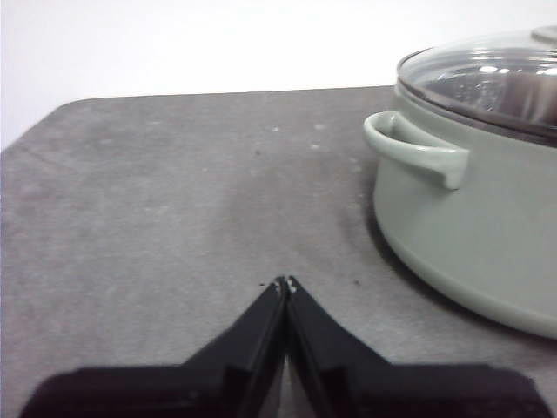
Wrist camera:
the steamer at 470,219 camera distance: 8.9 inches
the surface at 166,336 distance to camera: 10.4 inches
spatial distance the surface at 166,336 to the surface at 292,404: 3.8 inches
the surface at 247,394 distance to camera: 2.8 inches
the surface at 244,379 distance from viewpoint: 2.7 inches
closer to viewer the surface at 292,404 vs the surface at 113,326: the surface at 292,404
3D dist the surface at 247,394 to the steamer at 470,219: 7.6 inches
